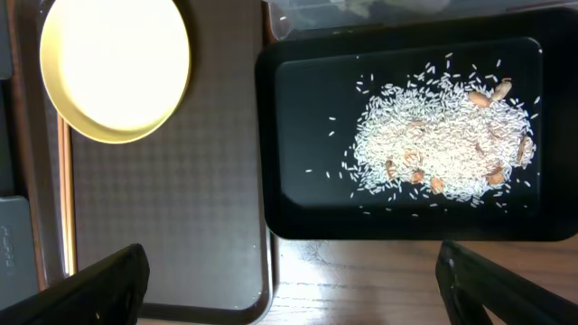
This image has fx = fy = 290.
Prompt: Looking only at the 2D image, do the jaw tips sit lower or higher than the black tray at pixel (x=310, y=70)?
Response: Lower.

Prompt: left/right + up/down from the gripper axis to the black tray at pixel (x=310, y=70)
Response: Right by 2.3 centimetres and up by 3.1 centimetres.

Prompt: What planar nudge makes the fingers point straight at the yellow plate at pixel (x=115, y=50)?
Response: Left by 19.7 centimetres and up by 4.9 centimetres.

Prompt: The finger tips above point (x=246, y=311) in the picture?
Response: Yes.

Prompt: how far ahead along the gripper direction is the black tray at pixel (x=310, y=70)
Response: 23.9 centimetres.

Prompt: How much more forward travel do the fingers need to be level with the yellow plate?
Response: 28.0 centimetres.

